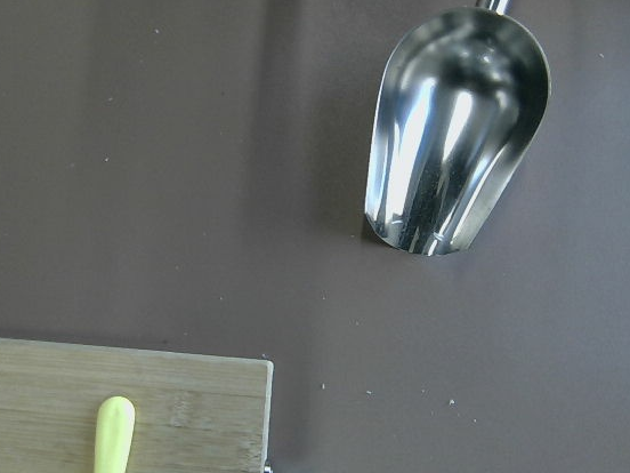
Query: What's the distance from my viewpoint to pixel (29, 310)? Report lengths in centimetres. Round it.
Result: 35 centimetres
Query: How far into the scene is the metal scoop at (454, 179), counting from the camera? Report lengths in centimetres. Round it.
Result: 32 centimetres
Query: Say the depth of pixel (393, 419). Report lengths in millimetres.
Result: 333 millimetres
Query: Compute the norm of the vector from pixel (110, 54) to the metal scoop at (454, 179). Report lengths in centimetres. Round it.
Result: 25 centimetres
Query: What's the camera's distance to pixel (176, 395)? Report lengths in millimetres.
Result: 325 millimetres
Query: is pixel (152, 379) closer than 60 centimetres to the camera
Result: yes
